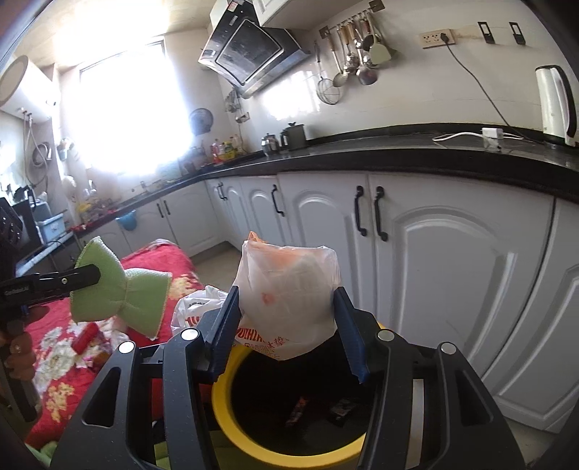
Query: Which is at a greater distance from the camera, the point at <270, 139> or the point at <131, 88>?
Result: The point at <131, 88>.
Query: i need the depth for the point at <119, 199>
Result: About 1.80 m.
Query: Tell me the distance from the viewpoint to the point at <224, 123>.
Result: About 2.18 m.
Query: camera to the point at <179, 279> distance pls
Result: About 0.44 m.
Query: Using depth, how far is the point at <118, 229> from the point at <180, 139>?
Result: About 1.17 m.
